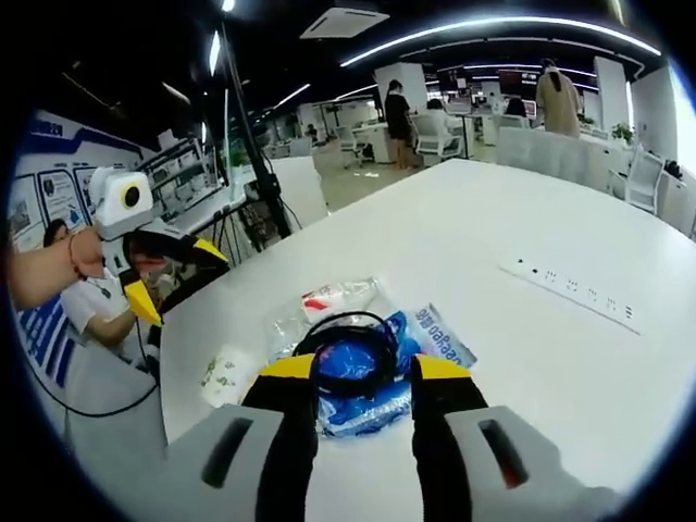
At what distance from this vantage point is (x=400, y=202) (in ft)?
1.973

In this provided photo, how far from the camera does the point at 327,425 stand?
16.8cm

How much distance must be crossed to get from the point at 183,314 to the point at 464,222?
655mm

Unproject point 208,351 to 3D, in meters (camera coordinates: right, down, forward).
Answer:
(-0.251, 0.163, 0.295)

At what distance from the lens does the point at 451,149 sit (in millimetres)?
2535

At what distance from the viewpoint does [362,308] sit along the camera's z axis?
0.932 feet

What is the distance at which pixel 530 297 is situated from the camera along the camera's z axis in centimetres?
25.4

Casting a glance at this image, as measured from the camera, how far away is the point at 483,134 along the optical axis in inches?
159.88

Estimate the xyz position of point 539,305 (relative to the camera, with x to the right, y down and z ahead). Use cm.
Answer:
(24.7, 7.1, 23.7)

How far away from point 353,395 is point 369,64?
6293 millimetres

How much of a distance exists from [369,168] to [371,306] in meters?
4.186

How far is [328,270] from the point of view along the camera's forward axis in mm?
416

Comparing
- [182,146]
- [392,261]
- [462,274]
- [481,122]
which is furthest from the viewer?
[481,122]

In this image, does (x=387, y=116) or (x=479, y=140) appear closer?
(x=387, y=116)

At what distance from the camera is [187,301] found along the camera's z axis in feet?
1.407

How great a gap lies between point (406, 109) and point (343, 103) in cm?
264.2

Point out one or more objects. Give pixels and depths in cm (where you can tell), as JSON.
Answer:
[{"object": "packet", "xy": [346, 360], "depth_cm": 22.5}, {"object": "seated person", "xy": [102, 310]}, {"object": "white power strip", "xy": [576, 291]}, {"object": "table", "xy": [544, 371]}, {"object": "bottle", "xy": [327, 301], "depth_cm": 26.9}]

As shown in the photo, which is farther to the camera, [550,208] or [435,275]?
[550,208]
